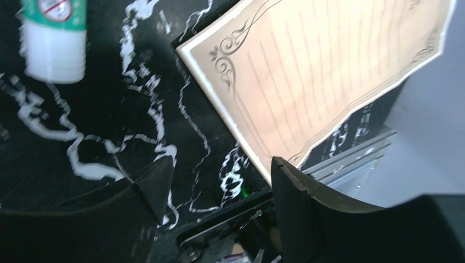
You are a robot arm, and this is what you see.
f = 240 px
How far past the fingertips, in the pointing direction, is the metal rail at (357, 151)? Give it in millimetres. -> About 135 mm.
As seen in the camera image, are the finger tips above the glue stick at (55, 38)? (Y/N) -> N.
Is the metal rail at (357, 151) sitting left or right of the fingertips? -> Right.
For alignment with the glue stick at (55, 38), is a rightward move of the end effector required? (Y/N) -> N.
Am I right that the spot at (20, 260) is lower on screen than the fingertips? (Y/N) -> Y.
